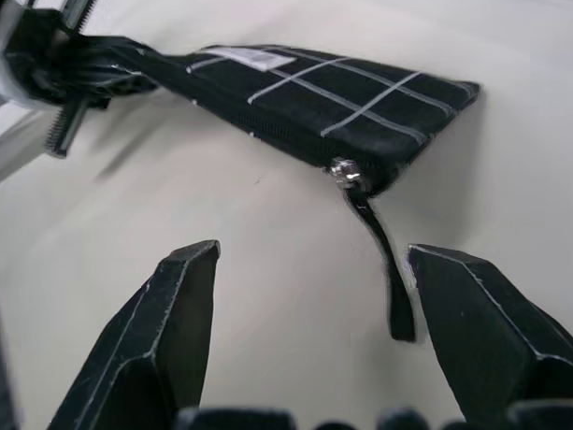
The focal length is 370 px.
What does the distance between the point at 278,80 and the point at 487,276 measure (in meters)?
0.15

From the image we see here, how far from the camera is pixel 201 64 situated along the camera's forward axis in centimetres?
20.3

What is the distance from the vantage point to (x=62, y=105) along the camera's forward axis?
0.806 ft

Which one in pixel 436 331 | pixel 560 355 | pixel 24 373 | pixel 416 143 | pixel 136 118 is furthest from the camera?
pixel 136 118

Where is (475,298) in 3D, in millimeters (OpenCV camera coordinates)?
(36, 16, 71)

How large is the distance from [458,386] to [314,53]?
0.690 feet

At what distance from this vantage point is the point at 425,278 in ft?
0.31

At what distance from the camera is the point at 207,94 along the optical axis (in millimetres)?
182

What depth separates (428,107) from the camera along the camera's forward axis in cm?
18.0

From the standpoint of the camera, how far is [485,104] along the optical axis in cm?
21.1

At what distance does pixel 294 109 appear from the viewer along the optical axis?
164 millimetres

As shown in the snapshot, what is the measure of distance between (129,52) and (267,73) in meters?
0.09

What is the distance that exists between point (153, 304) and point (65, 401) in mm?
19

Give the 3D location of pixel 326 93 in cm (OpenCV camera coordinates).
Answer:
(2.0, -6.1, 18.3)

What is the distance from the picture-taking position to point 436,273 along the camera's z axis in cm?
8.8

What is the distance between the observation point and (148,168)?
0.27m

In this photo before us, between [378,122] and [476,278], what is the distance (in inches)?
4.13

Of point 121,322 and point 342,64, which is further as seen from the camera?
point 342,64

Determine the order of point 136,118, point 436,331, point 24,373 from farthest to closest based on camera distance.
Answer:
1. point 136,118
2. point 24,373
3. point 436,331

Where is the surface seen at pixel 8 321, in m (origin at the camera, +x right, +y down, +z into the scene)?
(-0.180, 0.069, 0.235)

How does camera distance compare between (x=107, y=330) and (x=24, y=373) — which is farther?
(x=24, y=373)

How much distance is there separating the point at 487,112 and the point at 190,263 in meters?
0.20

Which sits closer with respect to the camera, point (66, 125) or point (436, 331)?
point (436, 331)
